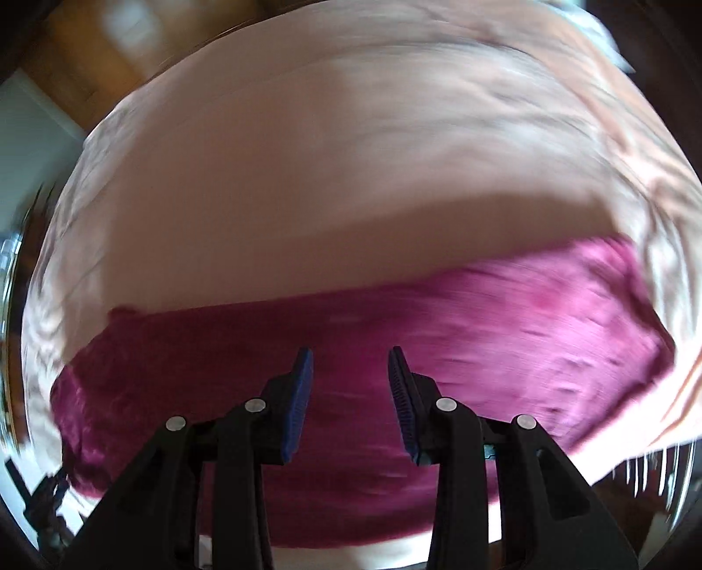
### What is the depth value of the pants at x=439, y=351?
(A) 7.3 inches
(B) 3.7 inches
(A)

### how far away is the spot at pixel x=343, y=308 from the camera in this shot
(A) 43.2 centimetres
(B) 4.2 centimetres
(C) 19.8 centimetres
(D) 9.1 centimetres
(C)

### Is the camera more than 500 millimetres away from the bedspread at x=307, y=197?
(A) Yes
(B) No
(B)

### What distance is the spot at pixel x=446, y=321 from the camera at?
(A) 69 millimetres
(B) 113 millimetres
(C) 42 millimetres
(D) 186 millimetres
(D)

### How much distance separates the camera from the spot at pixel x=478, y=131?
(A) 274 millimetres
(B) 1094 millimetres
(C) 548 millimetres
(A)

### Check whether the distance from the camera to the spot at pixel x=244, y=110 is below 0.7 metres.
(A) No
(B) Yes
(B)

